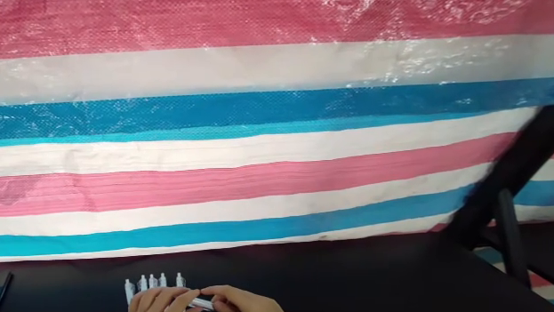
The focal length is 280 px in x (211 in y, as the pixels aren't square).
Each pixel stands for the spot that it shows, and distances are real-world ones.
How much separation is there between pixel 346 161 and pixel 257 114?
17.8 centimetres

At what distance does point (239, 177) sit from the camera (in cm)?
38.1

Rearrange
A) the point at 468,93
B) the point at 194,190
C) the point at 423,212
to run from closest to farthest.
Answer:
the point at 194,190 < the point at 468,93 < the point at 423,212

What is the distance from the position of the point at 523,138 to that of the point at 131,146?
625 millimetres

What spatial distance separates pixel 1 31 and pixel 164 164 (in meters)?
0.237

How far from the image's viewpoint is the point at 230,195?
39.4 centimetres

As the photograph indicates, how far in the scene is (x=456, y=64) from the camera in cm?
37.5

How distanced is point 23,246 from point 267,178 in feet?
1.352

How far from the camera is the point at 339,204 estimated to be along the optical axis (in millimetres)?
486

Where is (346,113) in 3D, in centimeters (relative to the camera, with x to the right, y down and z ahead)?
(7.3, -6.5, 36.8)

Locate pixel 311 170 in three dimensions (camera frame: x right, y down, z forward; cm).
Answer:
(4.4, 2.7, 42.7)

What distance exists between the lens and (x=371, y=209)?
545mm

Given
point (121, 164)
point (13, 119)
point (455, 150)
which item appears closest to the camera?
point (13, 119)

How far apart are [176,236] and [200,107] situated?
0.915 ft

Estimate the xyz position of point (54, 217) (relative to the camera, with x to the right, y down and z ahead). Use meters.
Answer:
(-0.298, 0.113, 0.312)

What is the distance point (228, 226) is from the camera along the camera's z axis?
1.417 ft

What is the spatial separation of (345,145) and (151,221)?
297mm

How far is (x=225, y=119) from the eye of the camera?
318mm

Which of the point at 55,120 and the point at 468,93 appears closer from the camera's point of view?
the point at 55,120

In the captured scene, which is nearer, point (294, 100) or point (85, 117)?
point (85, 117)

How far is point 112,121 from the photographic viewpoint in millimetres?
266

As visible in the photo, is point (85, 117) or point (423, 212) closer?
point (85, 117)

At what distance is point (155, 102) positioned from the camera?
0.274 m
